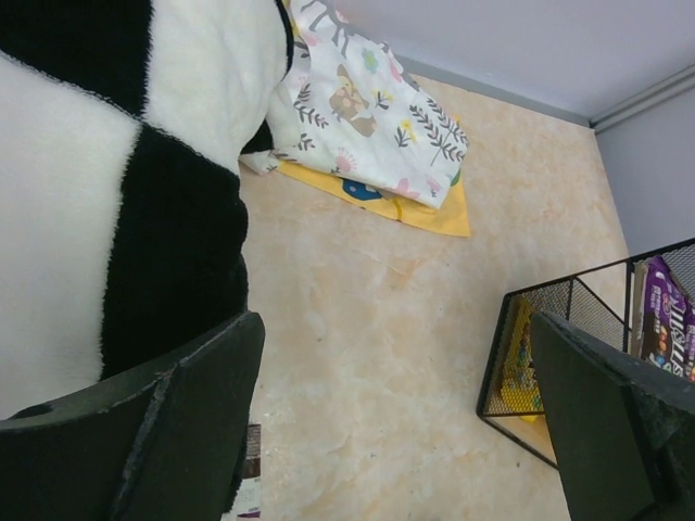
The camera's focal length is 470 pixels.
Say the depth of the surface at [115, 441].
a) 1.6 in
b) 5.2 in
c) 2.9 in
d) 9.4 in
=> c
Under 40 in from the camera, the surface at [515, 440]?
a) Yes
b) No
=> a
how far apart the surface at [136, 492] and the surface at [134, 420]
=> 0.5 in
